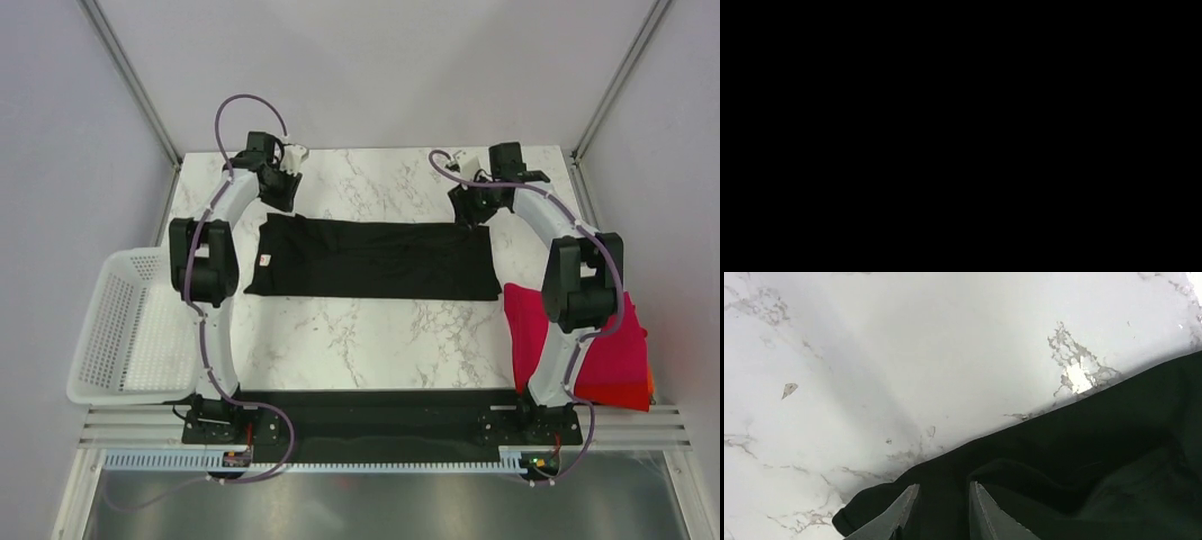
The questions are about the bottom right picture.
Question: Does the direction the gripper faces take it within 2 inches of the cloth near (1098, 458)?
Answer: No.

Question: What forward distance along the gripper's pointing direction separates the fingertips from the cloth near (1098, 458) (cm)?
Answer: ~3.5 centimetres.

